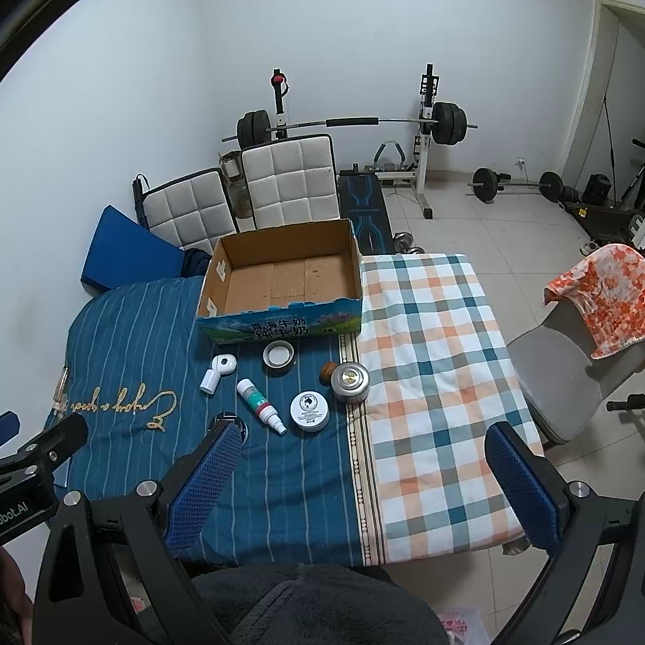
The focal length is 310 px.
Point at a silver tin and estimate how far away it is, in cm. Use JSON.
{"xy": [352, 377], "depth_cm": 54.9}
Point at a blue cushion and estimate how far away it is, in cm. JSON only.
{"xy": [125, 254], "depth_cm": 81.5}
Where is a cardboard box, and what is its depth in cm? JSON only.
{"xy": [290, 281], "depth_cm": 73.5}
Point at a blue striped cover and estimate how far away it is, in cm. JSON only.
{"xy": [288, 500], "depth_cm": 46.1}
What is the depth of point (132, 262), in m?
0.846
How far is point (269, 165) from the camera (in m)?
1.118
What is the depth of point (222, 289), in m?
0.690
